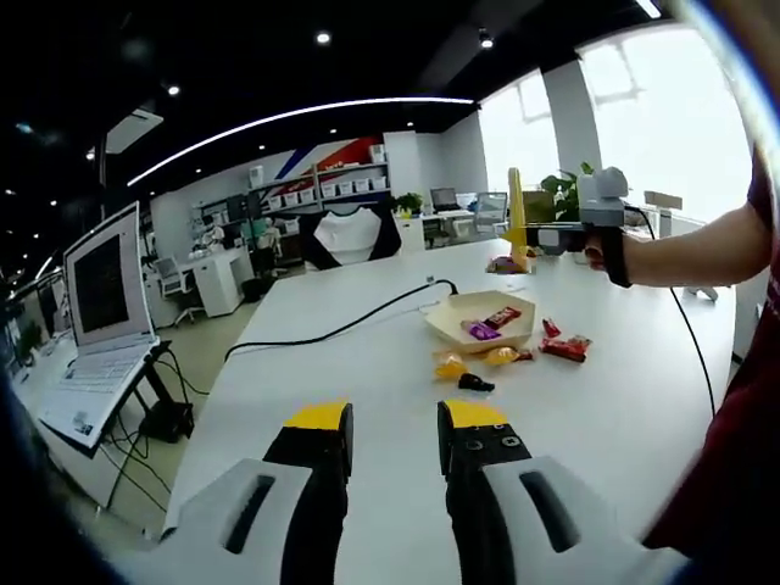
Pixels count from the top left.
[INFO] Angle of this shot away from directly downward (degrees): 70°
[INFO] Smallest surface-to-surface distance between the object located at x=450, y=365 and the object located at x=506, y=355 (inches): 1.3 in
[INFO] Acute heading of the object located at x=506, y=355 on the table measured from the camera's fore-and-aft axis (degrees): 81°
